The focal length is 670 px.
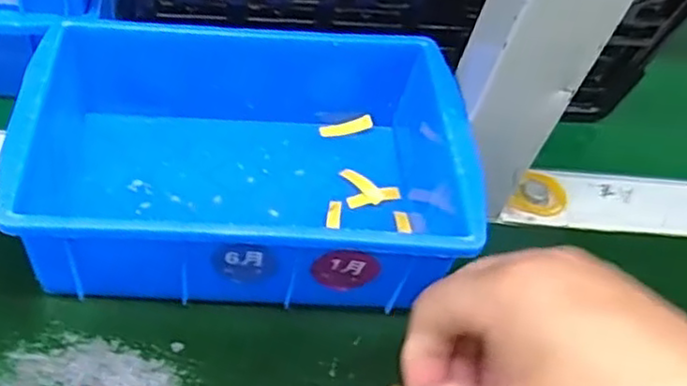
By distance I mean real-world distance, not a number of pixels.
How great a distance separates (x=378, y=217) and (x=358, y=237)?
0.261ft

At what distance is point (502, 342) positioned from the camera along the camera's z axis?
0.700 ft

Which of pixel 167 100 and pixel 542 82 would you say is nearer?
pixel 542 82

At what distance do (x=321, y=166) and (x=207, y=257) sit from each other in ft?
0.36

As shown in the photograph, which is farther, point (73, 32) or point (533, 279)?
point (73, 32)

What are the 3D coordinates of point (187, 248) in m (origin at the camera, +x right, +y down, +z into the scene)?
(-0.064, 0.023, 0.263)

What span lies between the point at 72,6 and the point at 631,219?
1.057ft

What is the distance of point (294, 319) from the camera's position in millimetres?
309

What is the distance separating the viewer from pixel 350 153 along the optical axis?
37.4cm

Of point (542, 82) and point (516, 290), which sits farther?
point (542, 82)

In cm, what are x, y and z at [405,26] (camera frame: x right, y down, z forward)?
(3.0, -8.7, 36.3)

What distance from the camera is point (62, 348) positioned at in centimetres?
27.3

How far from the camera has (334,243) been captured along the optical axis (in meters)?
0.27

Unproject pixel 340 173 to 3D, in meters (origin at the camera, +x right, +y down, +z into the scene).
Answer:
(-0.003, -0.010, 0.363)

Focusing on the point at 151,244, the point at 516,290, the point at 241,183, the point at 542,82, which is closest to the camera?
the point at 516,290

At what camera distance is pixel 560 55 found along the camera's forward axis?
11.69 inches

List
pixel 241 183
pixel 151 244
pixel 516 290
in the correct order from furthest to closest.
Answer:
1. pixel 241 183
2. pixel 151 244
3. pixel 516 290

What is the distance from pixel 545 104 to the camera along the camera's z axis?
31.7 centimetres

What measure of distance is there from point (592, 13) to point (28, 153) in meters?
0.23

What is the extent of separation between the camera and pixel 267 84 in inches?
14.42

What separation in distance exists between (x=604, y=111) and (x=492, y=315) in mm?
264

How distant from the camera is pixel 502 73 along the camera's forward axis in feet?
0.98

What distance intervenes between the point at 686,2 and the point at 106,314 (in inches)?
12.92
